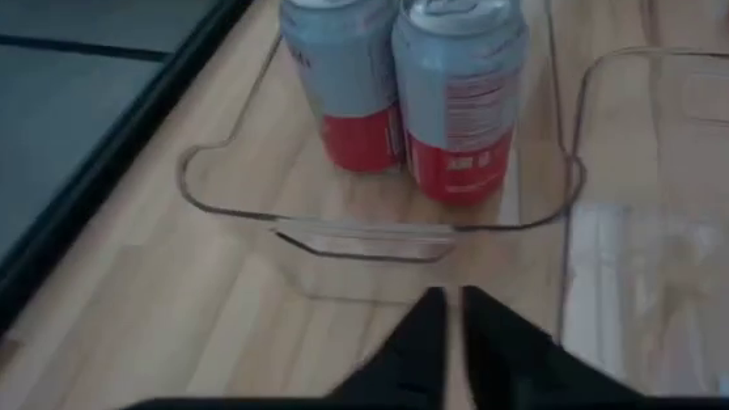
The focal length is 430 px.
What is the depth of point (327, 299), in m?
0.261
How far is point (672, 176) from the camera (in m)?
0.283
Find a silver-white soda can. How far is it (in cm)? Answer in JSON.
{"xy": [460, 37], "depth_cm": 18.6}
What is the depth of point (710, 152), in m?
0.290
